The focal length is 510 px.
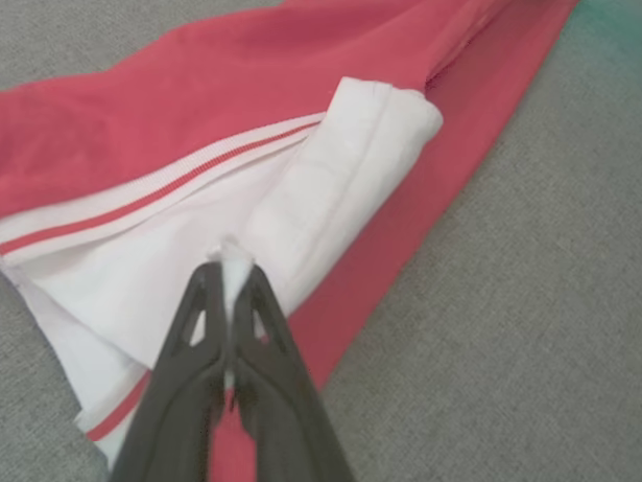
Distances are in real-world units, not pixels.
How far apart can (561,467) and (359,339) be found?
89mm

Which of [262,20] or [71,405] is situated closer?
[71,405]

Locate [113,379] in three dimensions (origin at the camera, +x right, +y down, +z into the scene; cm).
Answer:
(-6.1, 4.1, 14.3)

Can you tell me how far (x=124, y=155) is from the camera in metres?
0.176

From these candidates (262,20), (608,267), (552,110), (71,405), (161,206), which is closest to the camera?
(71,405)

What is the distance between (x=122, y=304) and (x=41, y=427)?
4.6cm

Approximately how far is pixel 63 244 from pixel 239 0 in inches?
7.09

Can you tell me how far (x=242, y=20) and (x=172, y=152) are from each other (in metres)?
0.083

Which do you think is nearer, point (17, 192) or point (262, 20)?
point (17, 192)

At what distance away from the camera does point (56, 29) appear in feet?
0.756

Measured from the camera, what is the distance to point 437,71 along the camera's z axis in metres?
0.270

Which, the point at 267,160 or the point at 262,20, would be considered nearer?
the point at 267,160

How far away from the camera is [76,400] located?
5.95 inches

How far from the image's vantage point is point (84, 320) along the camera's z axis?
14.7 centimetres

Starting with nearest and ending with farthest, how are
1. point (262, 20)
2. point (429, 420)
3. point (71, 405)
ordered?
1. point (71, 405)
2. point (429, 420)
3. point (262, 20)

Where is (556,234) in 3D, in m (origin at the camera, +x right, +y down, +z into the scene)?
(0.108, -0.003, 0.259)

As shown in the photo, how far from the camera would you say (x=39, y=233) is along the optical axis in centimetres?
15.2

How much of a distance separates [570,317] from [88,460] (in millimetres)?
202

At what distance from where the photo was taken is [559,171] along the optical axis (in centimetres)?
28.1

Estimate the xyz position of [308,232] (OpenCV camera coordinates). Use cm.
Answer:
(-0.3, -0.2, 13.7)

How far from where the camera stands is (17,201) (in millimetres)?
152

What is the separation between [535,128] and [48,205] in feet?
0.808

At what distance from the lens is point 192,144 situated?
0.189m
